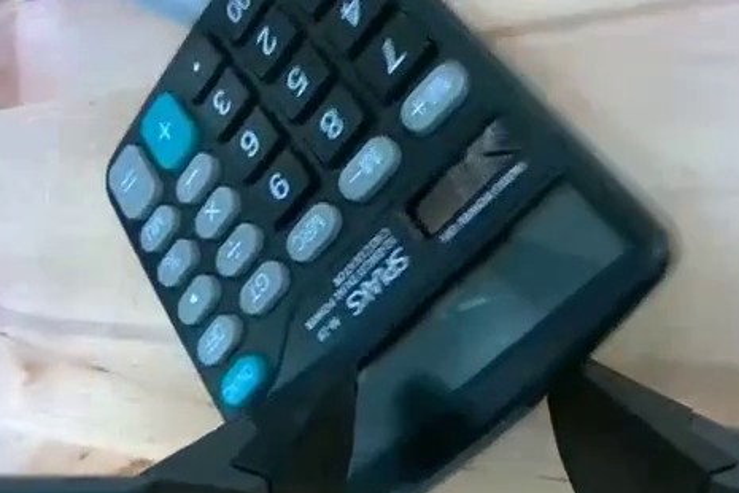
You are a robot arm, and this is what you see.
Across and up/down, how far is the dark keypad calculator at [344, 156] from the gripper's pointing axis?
1.1 in left; 1.7 in up
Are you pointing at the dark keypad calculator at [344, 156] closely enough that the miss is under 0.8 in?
no
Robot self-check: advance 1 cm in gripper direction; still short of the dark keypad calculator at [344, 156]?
yes
